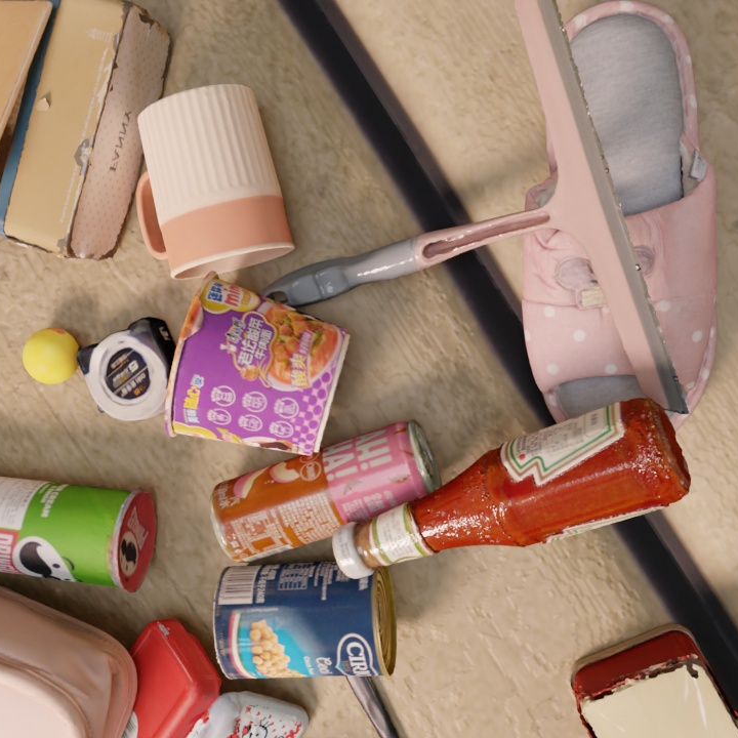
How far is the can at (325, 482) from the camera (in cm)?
62.2
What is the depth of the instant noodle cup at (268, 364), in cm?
60.3
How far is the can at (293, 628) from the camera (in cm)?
62.5
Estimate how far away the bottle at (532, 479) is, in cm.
54.3
